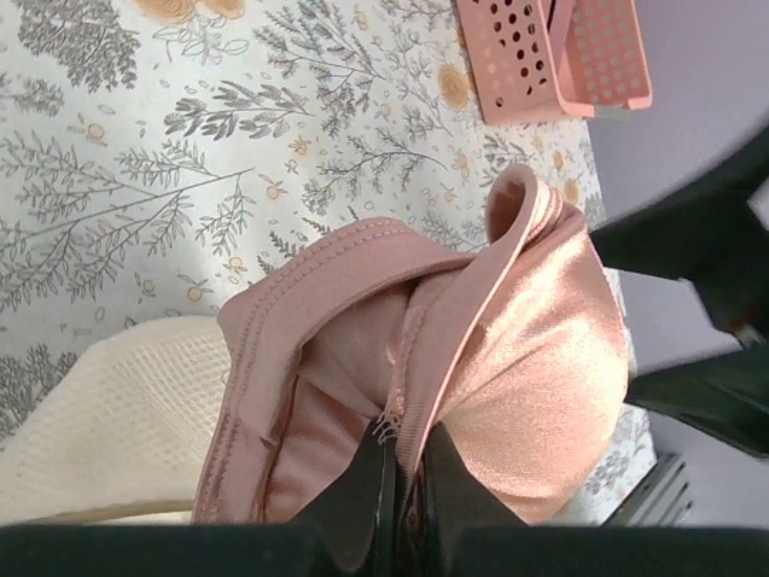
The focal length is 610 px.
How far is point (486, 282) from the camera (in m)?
0.13
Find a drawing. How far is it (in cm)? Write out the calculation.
Position in the image: (74, 31)
Opposite edges: (24, 46), (138, 46)
Size in the image = 138 - 24 = 114 px
Real size ≈ 5.6 cm
Distance from the camera = focal length × real size / size in the image = 610 × 5.6 / 114 = 30.0 cm
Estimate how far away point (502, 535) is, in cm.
3.5
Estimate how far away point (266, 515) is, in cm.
14.7
